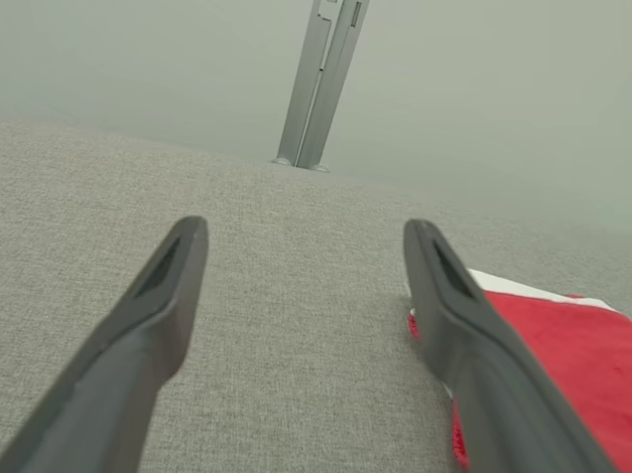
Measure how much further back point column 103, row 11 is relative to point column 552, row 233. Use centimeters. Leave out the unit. 15.3
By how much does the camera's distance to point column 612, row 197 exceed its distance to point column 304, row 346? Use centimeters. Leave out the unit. 64.0
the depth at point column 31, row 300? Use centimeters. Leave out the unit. 25.0
